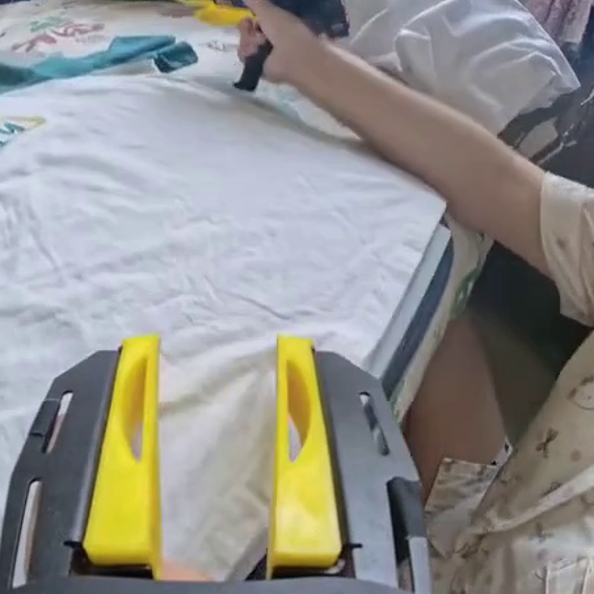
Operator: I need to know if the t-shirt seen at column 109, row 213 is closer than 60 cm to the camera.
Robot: yes
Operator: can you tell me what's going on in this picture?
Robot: a person in a light patterned outfit reaches across a white cloth spread on a bed, holding a black and yellow device, with a black and yellow gripper in the foreground.
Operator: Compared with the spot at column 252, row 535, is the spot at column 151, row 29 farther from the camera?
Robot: yes
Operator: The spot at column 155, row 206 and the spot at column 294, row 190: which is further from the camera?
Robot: the spot at column 294, row 190
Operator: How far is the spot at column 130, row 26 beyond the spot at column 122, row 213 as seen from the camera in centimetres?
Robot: 42.5 cm
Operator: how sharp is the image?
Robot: a bit soft and blurry
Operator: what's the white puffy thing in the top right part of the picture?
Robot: looks like a white pillow
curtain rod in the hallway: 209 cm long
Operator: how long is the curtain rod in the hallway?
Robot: 209 cm
